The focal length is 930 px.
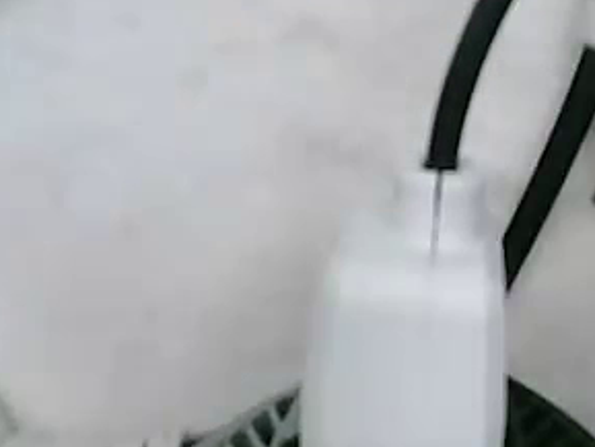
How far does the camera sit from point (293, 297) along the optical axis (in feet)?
0.556

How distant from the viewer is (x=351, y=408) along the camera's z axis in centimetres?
10.0

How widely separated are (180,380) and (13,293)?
0.036 metres

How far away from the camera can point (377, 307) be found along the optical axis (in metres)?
0.097

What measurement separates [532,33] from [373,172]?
0.035m

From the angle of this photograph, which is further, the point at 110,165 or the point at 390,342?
the point at 110,165

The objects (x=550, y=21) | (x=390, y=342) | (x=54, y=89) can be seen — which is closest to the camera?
(x=390, y=342)

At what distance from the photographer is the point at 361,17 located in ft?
0.492

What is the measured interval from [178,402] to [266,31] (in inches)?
2.92

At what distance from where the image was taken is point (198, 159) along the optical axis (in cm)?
16.6

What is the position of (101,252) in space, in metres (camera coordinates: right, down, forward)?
(-0.036, 0.005, 0.177)

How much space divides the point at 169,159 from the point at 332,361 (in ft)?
0.253

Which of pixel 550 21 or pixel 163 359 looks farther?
pixel 163 359

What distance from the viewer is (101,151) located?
0.559ft

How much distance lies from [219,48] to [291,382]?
6.3cm

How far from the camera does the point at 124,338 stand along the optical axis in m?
0.182

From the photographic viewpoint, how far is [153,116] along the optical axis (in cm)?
16.5

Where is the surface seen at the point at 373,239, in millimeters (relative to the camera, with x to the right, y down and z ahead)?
(8, 2, 99)

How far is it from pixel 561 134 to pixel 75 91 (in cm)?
8.4

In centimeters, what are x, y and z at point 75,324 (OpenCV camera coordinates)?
(-4.2, 1.9, 18.4)

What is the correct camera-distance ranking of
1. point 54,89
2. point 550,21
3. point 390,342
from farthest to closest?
point 54,89 > point 550,21 > point 390,342

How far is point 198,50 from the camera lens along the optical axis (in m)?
0.159

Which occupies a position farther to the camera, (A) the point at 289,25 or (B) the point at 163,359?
(B) the point at 163,359
